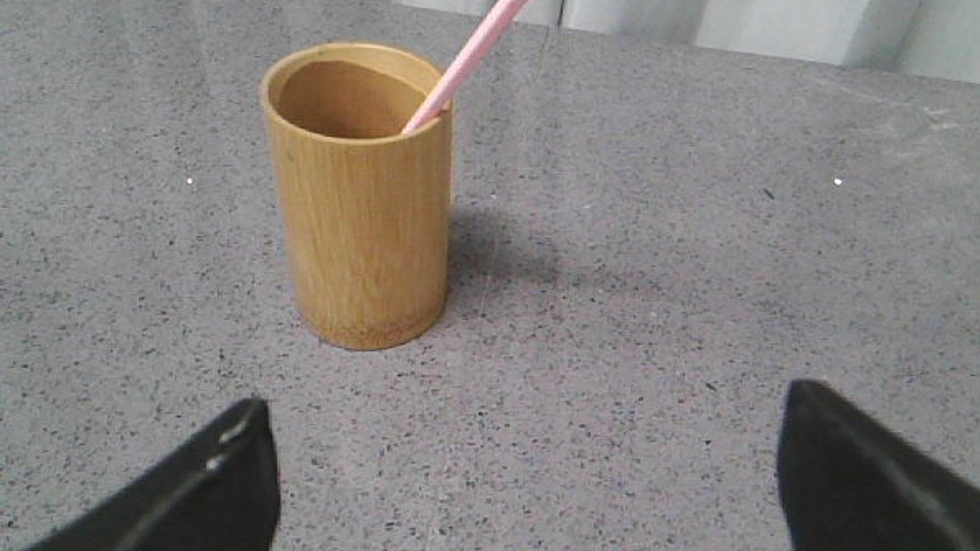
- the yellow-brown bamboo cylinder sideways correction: 0.069 metres to the left.
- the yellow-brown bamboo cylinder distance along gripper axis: 0.220 metres.
